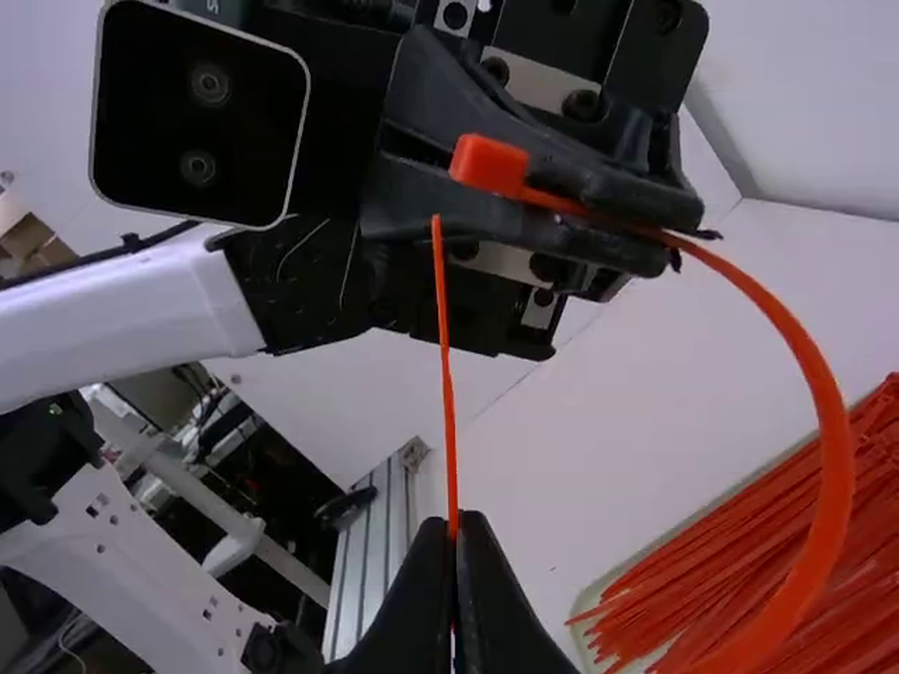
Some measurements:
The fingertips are 33.2 cm off the tabletop.
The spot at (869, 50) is 17.7 cm above the tabletop.
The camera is 38.8 cm above the tabletop.
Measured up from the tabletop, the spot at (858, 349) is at 0.0 cm.
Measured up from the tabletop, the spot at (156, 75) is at 42.9 cm.
